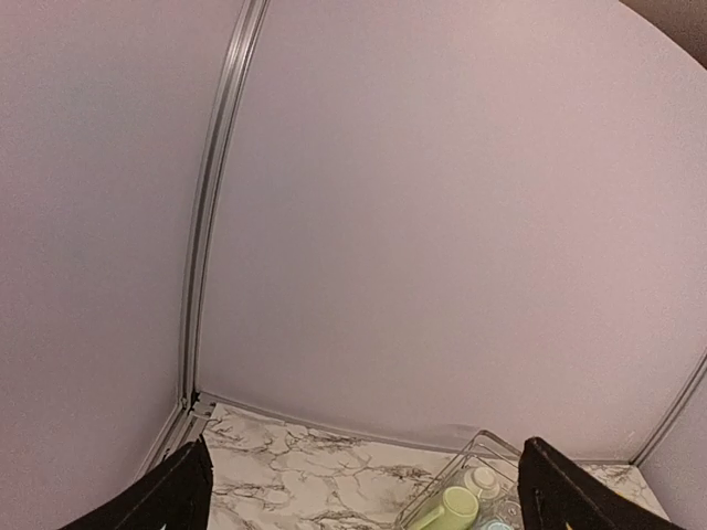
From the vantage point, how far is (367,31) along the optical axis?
473 millimetres

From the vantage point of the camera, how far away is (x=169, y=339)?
567mm

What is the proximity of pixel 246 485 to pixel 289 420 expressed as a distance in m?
0.186

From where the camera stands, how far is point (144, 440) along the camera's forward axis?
1.657 feet

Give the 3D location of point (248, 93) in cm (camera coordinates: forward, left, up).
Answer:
(50.8, 17.2, 27.3)

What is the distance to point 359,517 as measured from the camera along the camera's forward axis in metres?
0.516

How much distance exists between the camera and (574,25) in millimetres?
452

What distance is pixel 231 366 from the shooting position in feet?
2.202

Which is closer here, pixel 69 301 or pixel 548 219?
pixel 69 301

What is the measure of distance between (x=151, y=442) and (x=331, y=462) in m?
0.328

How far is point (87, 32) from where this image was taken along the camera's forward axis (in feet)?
0.604

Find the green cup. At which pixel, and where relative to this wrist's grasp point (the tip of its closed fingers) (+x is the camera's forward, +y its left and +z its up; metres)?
[455,508], offset (0.341, -0.131, -0.273)

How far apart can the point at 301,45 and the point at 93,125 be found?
1.151 ft

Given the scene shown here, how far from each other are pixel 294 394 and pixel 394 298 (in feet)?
0.909

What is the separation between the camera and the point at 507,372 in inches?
26.37

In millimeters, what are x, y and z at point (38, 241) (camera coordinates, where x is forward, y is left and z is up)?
(209, 245, 23)

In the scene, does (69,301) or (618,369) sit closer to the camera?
(69,301)

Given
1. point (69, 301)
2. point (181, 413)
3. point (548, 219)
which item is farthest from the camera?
point (181, 413)
